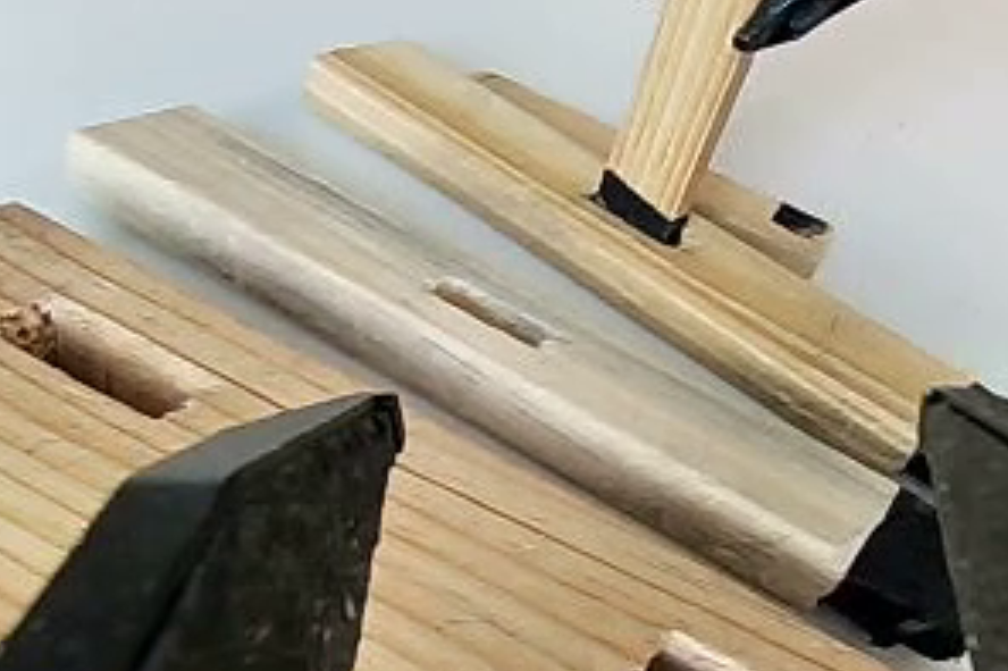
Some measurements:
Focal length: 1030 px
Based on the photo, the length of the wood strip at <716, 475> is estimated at 20.2 cm.
